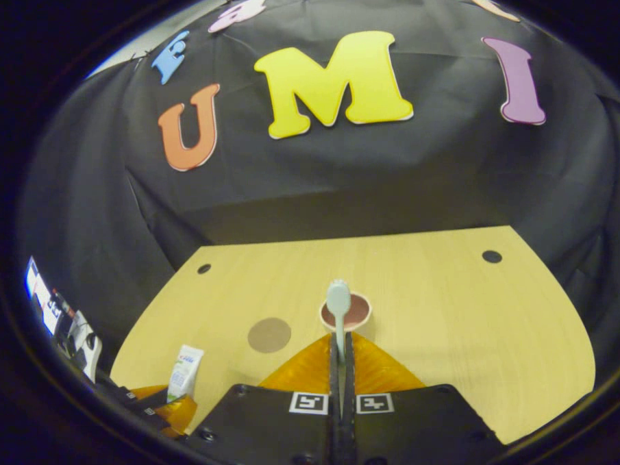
I want to know how far the flat round grey-brown coaster @ (269, 335) is from the camera. Use cm. Number only.

37.1

The toothbrush @ (338, 310) and point (238, 353): how much farther off is the second one? Use cm. Number only.

22.1

How far is point (187, 300) from me, looking through this camera? Use cm. Number only.

52.0

How far away does point (167, 198) sit from the point where this was shot? Use cm. Number only.

65.7

What is the Euclidean distance between the flat round grey-brown coaster @ (269, 335) and the toothbrush @ (338, 310)? Use cm. Number only.

31.3

how far away is point (316, 307) from the camera in this shot
Use cm. Number only.

40.9

point (242, 313) or point (397, 334) nearer to camera

point (397, 334)

What's the distance from my viewpoint to point (351, 391)? Use cm. Number only.

7.0

